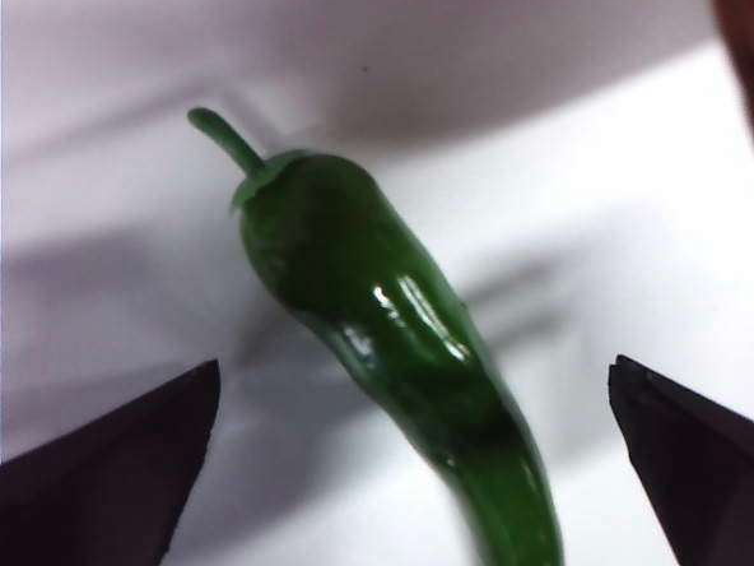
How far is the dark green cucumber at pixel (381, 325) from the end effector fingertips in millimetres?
22 millimetres.
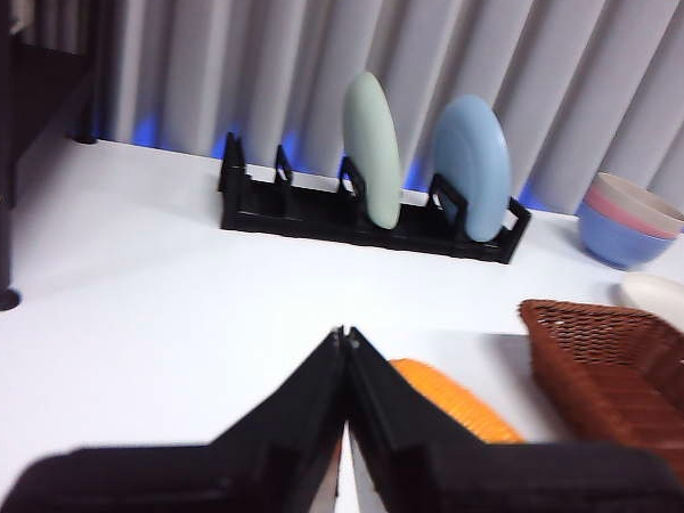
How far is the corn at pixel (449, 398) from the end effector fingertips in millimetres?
267 millimetres.
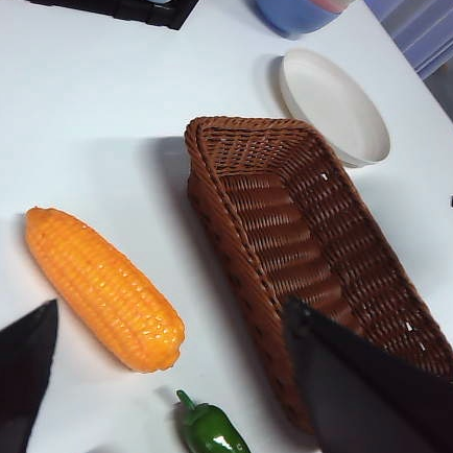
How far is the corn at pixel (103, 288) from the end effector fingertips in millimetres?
170 millimetres.
